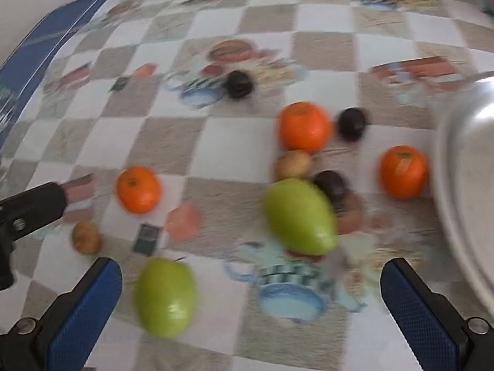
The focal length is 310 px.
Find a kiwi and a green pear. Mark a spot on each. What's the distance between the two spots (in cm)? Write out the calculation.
Kiwi: at (292, 165), depth ≈ 20.5 cm
Green pear: at (165, 297), depth ≈ 16.0 cm
Gap in the image plane ≈ 10.7 cm
Depth gap = 20.5 - 16.0 = 4.5 cm
Straight-line distance = sqrt(gap in the image plane^2 + depth gap^2) = sqrt(10.7^2 + 4.5^2) = 11.6 cm
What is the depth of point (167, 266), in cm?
17.4
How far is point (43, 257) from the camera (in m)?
0.228
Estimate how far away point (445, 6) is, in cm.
30.0
